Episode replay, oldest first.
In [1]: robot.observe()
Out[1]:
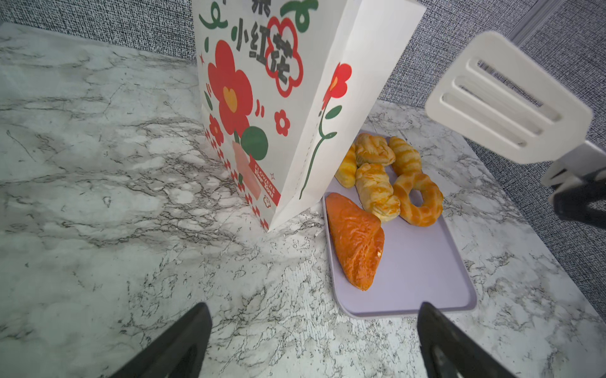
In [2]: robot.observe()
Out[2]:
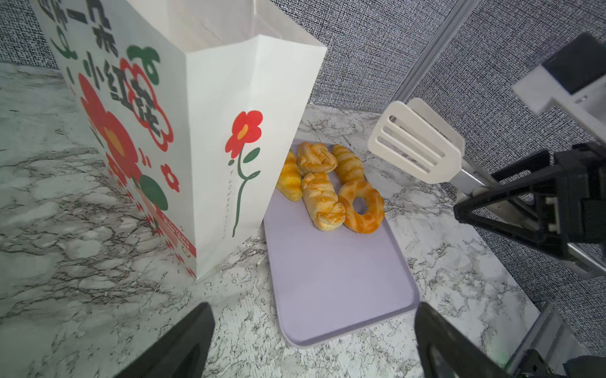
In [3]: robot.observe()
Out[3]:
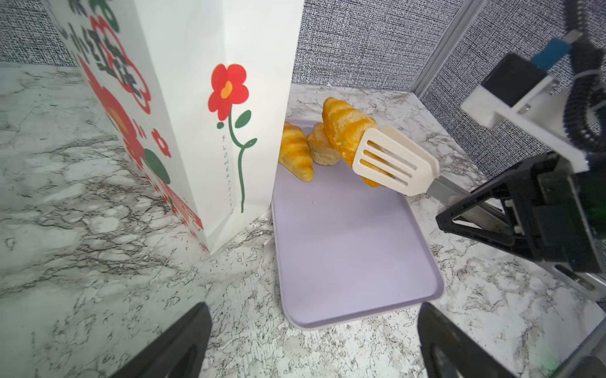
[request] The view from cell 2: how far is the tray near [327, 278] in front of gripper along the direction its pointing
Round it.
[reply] 19cm
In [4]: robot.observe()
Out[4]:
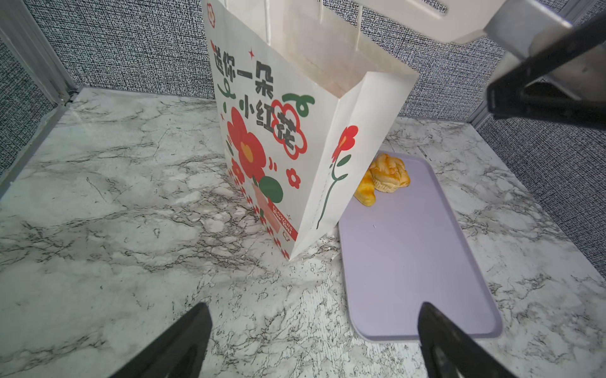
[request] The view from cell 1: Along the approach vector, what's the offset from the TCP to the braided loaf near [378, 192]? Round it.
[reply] 27cm
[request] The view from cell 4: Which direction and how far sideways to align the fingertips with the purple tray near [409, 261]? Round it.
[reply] 18cm right
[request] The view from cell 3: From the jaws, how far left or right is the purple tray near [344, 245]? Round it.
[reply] 6cm right
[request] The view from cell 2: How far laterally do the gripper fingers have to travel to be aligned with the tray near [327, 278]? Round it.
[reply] 3cm right
